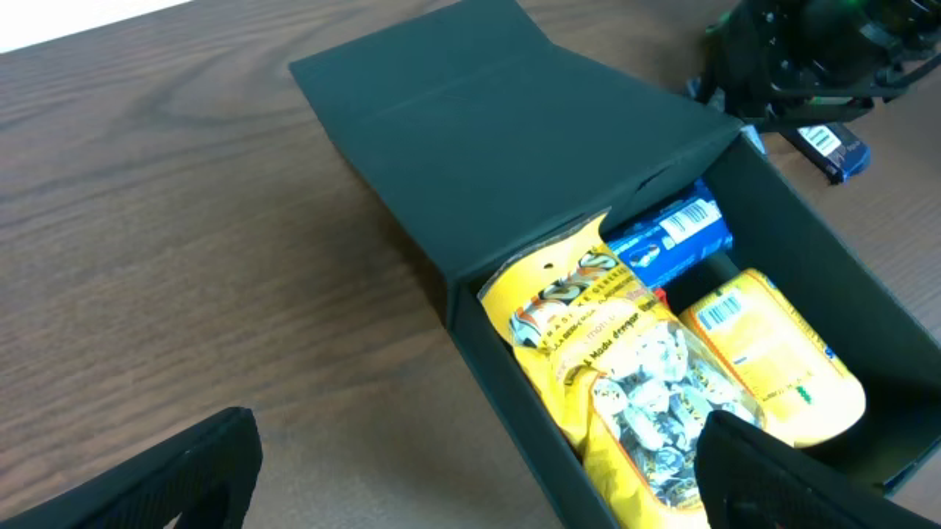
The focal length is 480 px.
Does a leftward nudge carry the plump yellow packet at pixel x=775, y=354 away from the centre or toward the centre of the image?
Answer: toward the centre
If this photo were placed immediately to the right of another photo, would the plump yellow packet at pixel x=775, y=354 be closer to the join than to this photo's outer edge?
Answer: no
